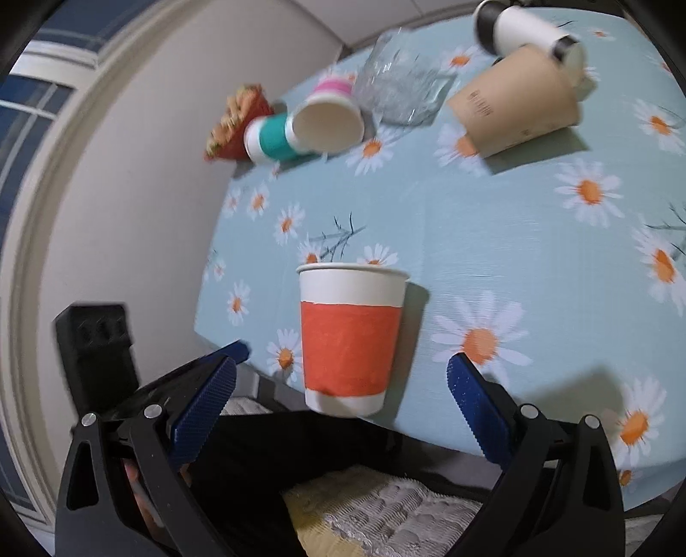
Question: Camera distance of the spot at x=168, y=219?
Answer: 61 cm.

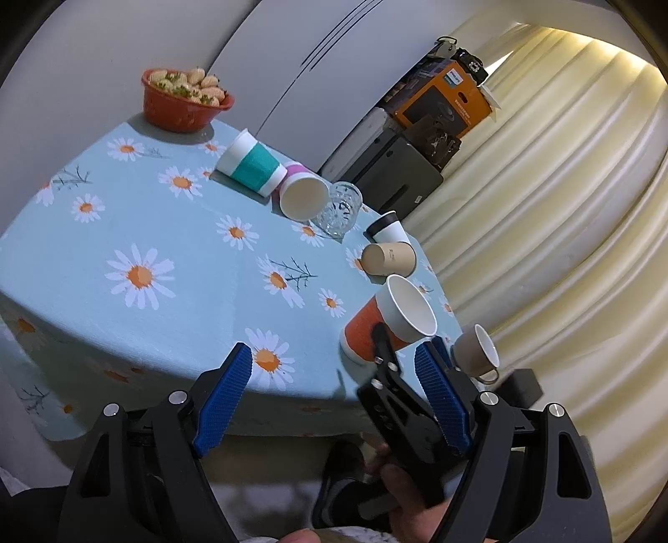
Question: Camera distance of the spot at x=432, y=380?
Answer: 10 cm.

